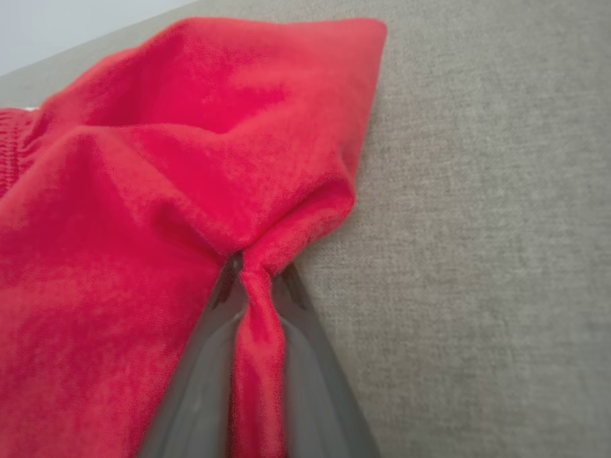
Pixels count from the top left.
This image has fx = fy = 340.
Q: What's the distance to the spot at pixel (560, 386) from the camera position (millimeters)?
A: 74 mm.
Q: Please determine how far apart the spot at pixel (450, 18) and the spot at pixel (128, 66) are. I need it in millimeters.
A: 131 mm.
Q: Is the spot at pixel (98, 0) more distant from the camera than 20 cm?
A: Yes.
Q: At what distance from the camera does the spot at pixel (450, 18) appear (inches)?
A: 5.8 in.
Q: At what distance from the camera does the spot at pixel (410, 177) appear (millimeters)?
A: 110 mm.
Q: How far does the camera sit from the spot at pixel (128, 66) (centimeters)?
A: 10.6 cm.
